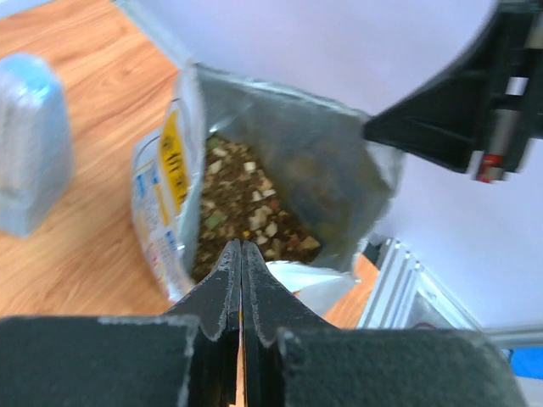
Question: Which one is closer up, the spot at (482, 315) or the spot at (200, 126)?
Answer: spot at (200, 126)

Question: Who's closer to the camera, the spot at (33, 135) or the spot at (450, 206)?
Answer: spot at (33, 135)

Question: At what distance from the camera does the spot at (489, 320) appear, in millimetres? Just the number.
Answer: 771

Question: the depth at the spot at (343, 309), in millimetres? Just the number.
Answer: 615

Question: Would you say the spot at (196, 41) lies more than 2000 millimeters from where the camera is? Write 1 for yes and 0 for no.
Answer: 0

Question: How far from the spot at (450, 206) is the spot at (482, 315), in millimetres? Just the number.
Answer: 281

Question: Distance, the spot at (343, 309) to the spot at (196, 41), in millimetres? Just the number.
Answer: 550

